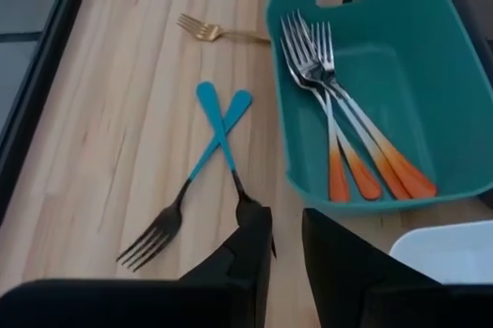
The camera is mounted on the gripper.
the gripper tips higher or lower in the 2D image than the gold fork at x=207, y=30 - lower
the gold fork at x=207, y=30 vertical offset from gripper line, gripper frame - up: 91 millimeters
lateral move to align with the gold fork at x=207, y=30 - left: 79 millimeters
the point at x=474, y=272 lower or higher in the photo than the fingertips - lower
